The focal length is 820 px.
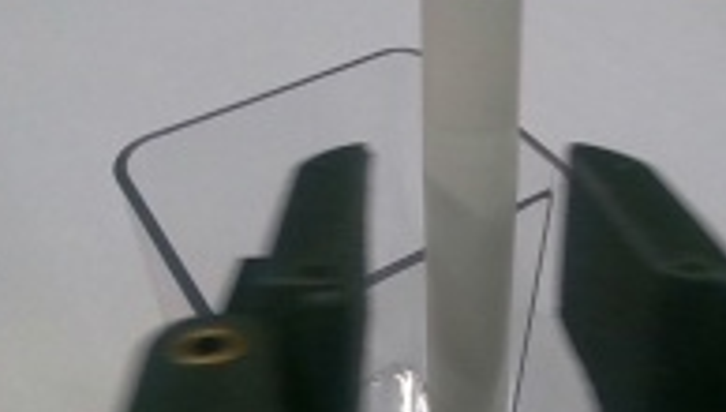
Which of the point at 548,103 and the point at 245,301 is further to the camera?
the point at 548,103

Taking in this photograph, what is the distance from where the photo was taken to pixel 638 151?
0.976 ft

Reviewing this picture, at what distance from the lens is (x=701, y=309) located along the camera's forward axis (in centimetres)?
7.3

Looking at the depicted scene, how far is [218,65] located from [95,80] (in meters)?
0.051

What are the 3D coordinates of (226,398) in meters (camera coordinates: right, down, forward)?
(-0.010, 0.015, 0.064)

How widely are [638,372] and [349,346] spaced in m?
0.028

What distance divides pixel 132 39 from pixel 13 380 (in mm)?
178

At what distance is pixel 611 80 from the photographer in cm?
33.1

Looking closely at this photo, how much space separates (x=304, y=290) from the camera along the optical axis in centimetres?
7.6

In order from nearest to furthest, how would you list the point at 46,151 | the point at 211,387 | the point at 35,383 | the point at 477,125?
the point at 211,387
the point at 477,125
the point at 35,383
the point at 46,151

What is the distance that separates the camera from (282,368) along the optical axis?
0.246 feet

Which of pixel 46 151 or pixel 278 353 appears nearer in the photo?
pixel 278 353

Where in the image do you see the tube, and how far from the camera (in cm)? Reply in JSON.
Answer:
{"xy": [469, 275], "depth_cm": 11.0}

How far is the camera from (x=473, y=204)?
0.337 feet

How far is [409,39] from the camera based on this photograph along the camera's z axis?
1.171 feet

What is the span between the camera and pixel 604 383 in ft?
0.293

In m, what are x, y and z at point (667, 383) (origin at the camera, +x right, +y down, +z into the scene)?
(0.029, 0.017, 0.076)
